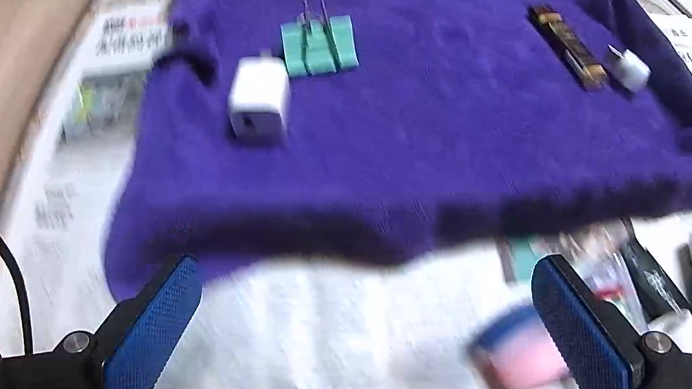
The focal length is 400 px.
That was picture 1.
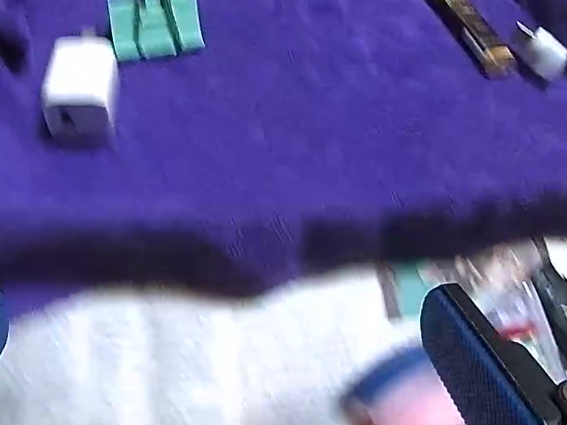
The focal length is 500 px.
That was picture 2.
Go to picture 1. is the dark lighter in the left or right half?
Right
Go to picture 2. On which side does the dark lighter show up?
Right
